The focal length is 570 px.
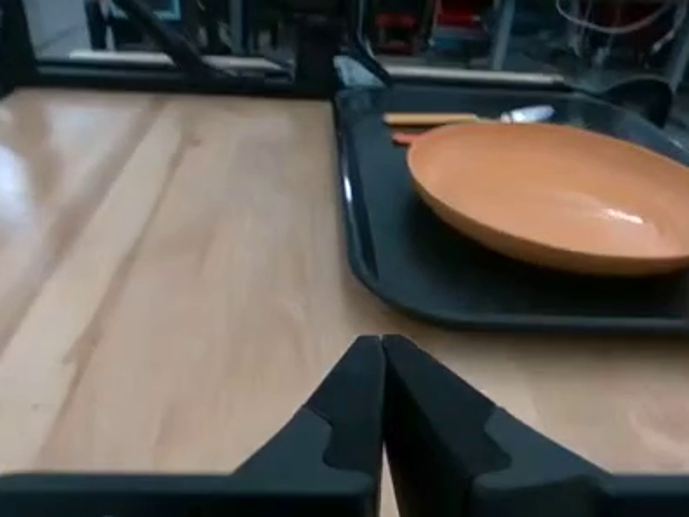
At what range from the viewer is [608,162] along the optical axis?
0.52 metres

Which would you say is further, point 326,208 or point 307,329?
point 326,208

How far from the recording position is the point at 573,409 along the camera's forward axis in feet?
0.94

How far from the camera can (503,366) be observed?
30.8cm

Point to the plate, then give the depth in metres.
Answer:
(569, 197), 0.490 metres

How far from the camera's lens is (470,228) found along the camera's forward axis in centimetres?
37.8

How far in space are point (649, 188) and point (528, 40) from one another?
357.5cm

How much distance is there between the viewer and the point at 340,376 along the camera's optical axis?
8.5 cm

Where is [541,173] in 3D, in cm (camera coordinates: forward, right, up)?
(52.0, 17.9, 7.7)

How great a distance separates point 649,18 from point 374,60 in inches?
137.84

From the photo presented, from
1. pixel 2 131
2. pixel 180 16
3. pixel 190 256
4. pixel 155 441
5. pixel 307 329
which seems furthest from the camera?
pixel 180 16

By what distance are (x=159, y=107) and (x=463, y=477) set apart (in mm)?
620

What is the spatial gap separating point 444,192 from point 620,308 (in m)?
0.16

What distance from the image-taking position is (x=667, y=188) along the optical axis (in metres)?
0.47

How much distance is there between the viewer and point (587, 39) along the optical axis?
373.9cm

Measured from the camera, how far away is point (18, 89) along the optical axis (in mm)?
627

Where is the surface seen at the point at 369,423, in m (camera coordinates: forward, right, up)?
(0.069, 0.003, -0.020)

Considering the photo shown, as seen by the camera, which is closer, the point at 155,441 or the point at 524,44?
the point at 155,441
